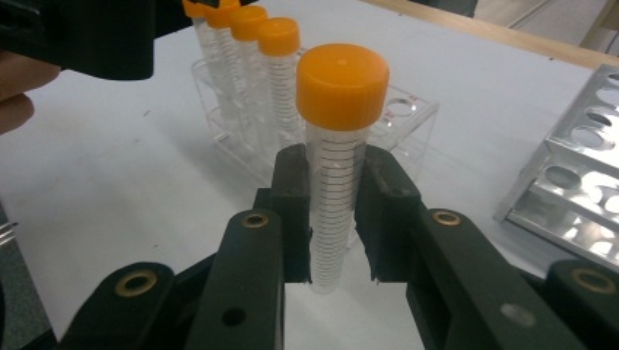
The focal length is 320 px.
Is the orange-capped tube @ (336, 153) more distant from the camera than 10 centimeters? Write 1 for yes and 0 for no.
0
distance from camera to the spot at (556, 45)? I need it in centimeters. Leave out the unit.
41.9
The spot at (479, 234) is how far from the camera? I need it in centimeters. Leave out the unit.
6.7
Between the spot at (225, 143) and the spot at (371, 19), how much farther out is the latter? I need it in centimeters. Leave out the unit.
16.4
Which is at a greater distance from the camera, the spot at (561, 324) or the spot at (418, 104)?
spot at (418, 104)
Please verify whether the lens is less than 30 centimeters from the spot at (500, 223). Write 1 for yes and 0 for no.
1
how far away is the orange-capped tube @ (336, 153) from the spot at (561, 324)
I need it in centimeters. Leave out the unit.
4.9
